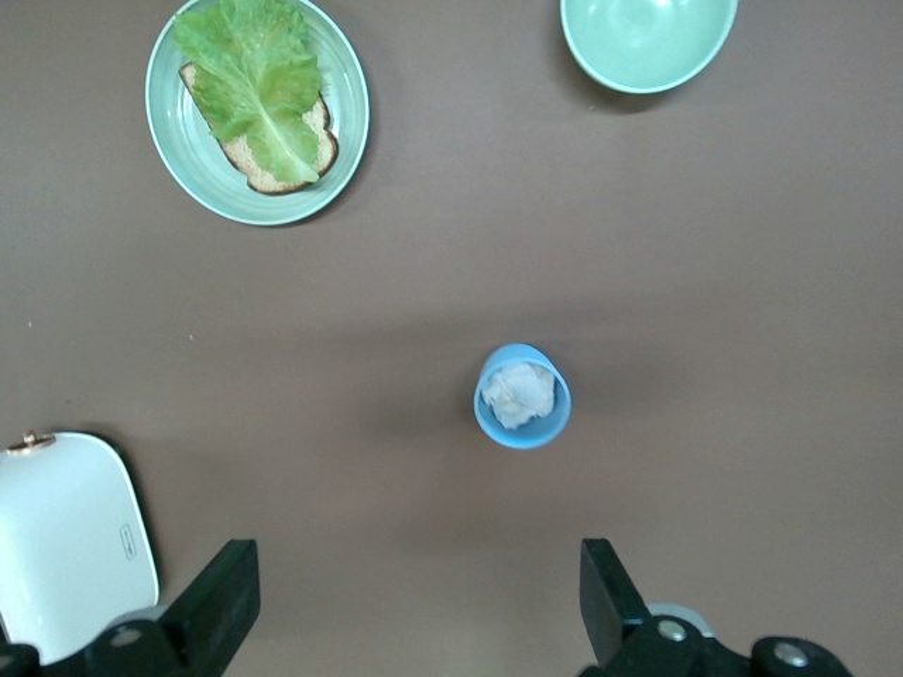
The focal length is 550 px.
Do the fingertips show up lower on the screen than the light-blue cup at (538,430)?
Yes.
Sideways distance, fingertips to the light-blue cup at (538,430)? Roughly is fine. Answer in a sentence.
Measured left/right from the fingertips, the light-blue cup at (538,430) sits 82 mm to the right.
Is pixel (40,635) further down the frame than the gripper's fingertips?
Yes.
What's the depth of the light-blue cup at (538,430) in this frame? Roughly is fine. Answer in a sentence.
The light-blue cup at (538,430) lies at roughly 485 mm from the camera.
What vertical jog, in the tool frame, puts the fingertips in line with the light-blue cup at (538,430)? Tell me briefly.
Shift 42 mm down.
